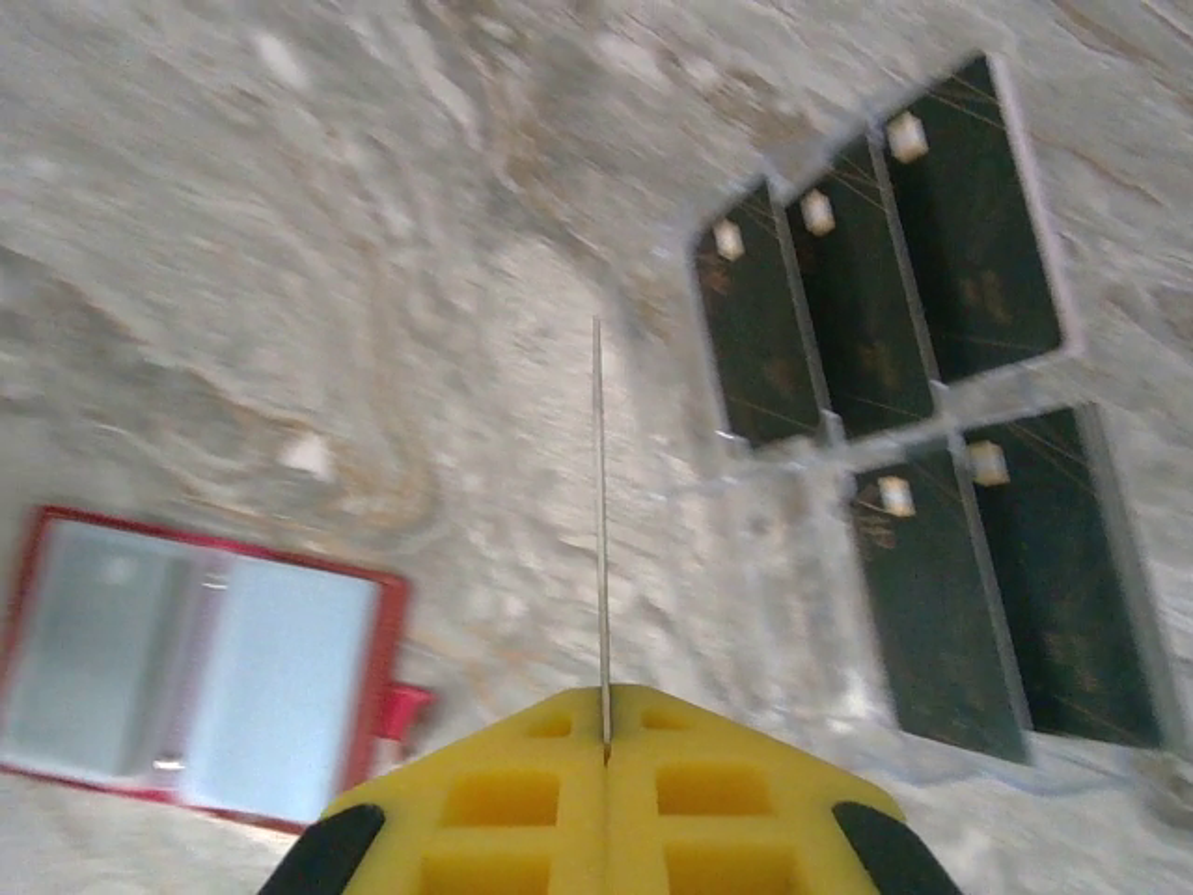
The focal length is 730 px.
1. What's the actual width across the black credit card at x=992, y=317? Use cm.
To fit around the black credit card at x=992, y=317, the fingers should spread 3.4 centimetres.
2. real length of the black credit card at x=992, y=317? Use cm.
Lengthwise, the black credit card at x=992, y=317 comes in at around 8.1 centimetres.
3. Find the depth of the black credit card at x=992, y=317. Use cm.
The distance between the lens and the black credit card at x=992, y=317 is 19.5 centimetres.
